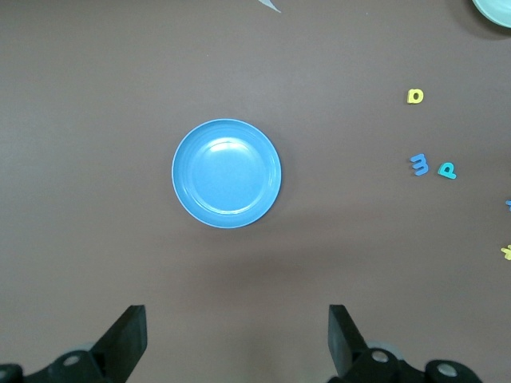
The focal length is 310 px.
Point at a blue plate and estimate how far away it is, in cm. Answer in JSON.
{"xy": [226, 163], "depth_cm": 57.1}
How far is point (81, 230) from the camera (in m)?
0.607
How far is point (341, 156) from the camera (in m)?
0.566
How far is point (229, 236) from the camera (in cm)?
59.6
